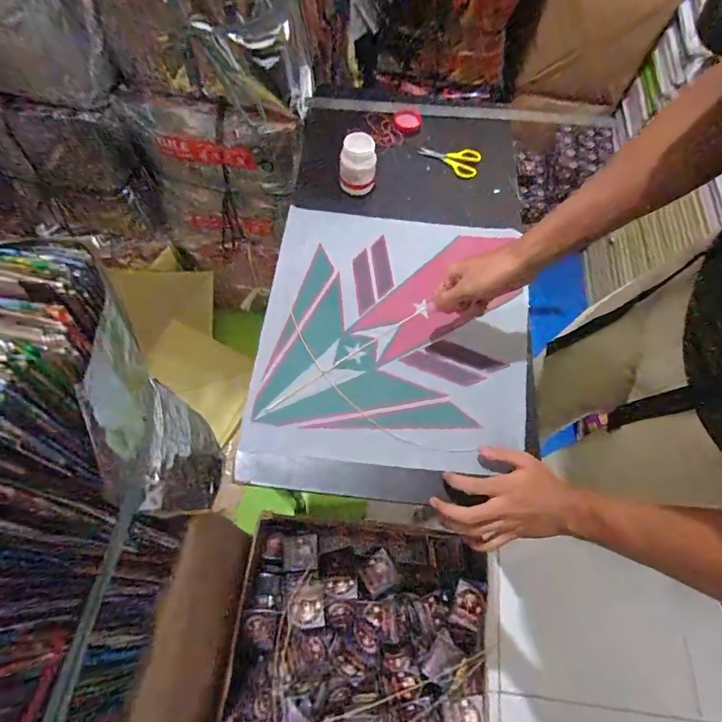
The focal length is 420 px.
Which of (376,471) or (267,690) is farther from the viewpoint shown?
(267,690)

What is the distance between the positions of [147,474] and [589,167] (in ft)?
5.694

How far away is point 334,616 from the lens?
70.7cm

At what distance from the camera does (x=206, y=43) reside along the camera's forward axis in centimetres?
69.5

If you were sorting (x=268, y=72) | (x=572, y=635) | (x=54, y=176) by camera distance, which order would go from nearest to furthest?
(x=268, y=72)
(x=54, y=176)
(x=572, y=635)

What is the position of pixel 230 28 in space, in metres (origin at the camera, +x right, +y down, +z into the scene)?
(-0.211, -0.538, 0.676)

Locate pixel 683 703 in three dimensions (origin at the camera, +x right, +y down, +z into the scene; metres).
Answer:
(0.803, 0.854, 1.042)

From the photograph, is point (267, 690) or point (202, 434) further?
point (267, 690)

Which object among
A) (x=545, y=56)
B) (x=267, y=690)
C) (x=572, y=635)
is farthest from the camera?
(x=545, y=56)

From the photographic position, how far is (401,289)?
25.48 inches

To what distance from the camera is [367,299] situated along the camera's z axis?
636mm

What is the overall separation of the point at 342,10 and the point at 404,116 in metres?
0.544

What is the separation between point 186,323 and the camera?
1.234 meters

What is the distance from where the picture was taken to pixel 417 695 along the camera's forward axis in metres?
0.646

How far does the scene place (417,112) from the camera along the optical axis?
0.813 meters

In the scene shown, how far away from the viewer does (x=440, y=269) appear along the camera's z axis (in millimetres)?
659

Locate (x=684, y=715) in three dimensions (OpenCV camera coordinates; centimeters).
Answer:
(79.4, 86.9, 102.6)

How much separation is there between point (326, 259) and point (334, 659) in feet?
2.100

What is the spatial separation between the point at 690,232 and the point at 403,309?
0.376 m

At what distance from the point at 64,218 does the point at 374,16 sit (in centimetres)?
100.0

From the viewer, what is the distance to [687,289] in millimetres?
455

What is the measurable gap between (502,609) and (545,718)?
242mm

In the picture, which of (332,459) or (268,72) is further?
(268,72)
